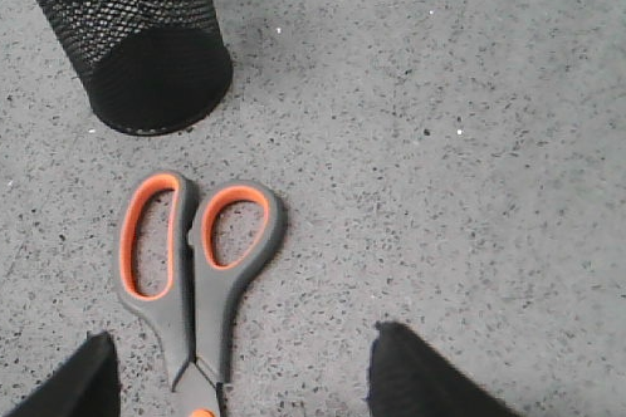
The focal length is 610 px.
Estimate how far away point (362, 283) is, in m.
0.260
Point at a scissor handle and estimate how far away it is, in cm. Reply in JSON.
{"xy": [166, 310], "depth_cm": 25.7}
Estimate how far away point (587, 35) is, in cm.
31.6
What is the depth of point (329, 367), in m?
0.244
